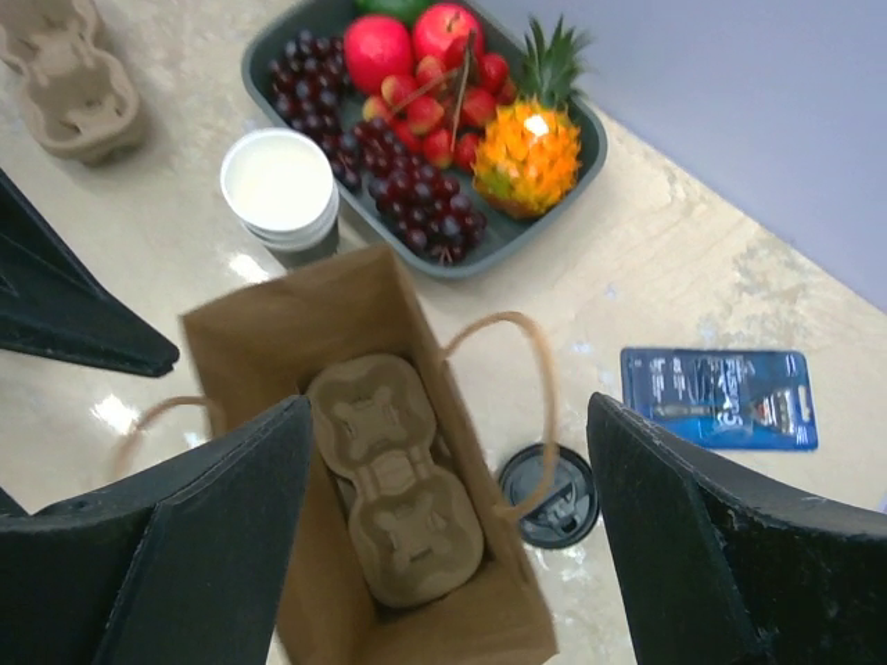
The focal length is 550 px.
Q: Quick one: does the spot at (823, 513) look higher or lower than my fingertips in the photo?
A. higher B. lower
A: B
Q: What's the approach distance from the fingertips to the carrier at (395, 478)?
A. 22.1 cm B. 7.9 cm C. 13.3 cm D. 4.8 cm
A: C
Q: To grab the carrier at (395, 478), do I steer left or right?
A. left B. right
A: A
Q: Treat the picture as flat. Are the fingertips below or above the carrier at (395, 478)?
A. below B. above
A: B
